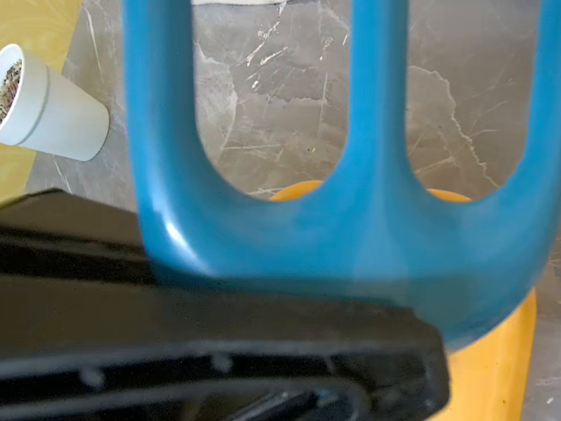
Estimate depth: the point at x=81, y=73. 570mm
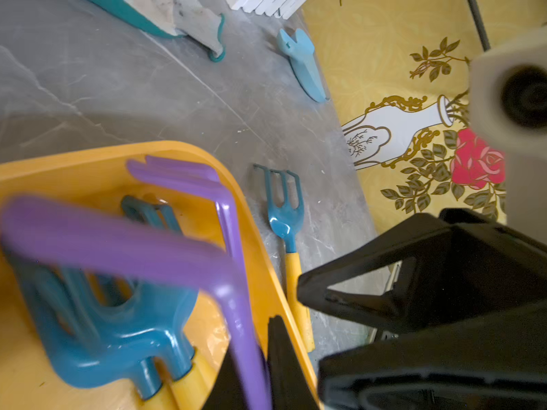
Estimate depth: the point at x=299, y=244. 332mm
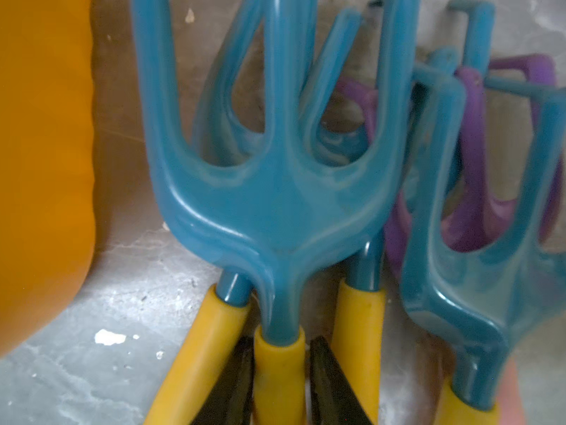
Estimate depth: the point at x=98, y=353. 101mm
